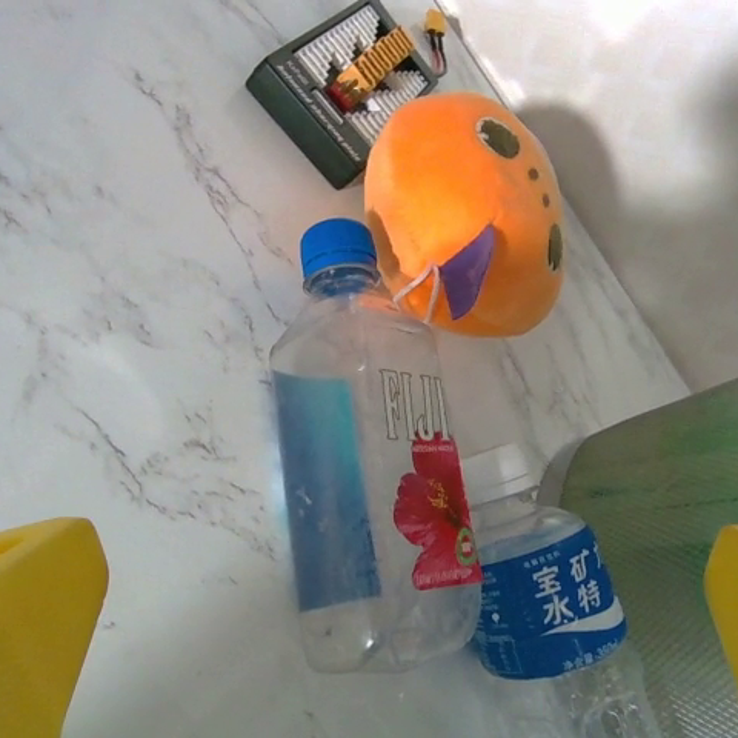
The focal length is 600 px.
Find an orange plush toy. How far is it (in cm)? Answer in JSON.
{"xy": [460, 188], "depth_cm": 24.4}
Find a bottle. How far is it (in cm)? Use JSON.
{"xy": [389, 575], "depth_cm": 18.3}
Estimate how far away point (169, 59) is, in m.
0.257
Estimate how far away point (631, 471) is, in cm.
30.7
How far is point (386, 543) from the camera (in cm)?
18.4
